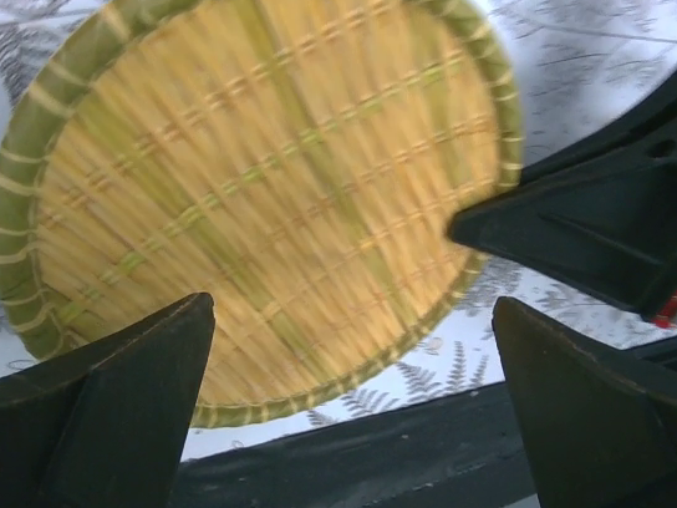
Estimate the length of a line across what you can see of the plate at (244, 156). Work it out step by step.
Real size ≈ 17.7 cm
Edges: (37, 77), (479, 268)
Size in the image = √((479 - 37)² + (268 - 77)²) = 482 px
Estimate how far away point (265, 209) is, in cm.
17.3
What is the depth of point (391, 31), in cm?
15.2
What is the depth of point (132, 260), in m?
0.154
